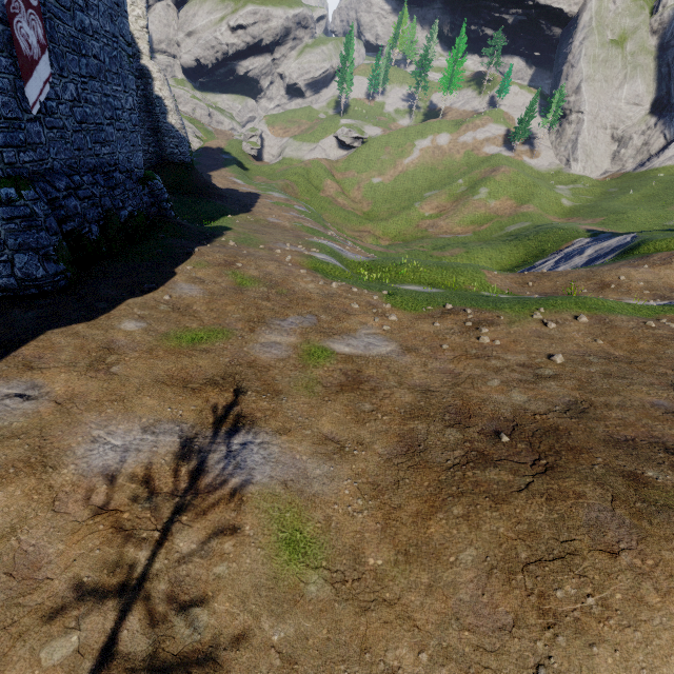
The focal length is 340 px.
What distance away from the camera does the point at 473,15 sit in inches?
3132

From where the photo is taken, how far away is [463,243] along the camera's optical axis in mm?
44656

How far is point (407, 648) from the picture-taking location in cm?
411

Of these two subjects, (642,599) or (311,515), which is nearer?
(642,599)

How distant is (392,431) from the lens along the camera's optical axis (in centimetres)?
689

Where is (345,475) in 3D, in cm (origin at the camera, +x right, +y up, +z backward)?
(16, -247, -602)

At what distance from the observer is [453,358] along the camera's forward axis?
30.6 feet

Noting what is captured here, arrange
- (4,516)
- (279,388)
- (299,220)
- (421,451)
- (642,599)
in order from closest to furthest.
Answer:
1. (642,599)
2. (4,516)
3. (421,451)
4. (279,388)
5. (299,220)

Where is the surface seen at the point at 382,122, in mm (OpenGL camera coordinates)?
(10739, 50239, -79000)

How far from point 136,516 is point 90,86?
15.0m

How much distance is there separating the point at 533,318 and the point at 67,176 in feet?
53.0

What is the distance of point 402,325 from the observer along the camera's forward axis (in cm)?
1144

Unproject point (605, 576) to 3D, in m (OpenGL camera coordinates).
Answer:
(3.22, -2.88, -4.05)

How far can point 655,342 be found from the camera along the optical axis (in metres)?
9.29

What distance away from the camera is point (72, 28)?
10992 mm

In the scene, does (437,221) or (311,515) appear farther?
(437,221)

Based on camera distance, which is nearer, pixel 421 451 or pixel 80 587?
pixel 80 587

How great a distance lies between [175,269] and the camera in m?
12.4

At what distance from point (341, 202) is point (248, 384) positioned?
195ft

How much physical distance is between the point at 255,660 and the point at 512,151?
8505cm

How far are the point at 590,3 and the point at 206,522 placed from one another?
108886mm

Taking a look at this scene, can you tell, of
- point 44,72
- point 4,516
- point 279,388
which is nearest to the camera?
point 4,516

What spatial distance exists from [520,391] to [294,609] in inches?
242
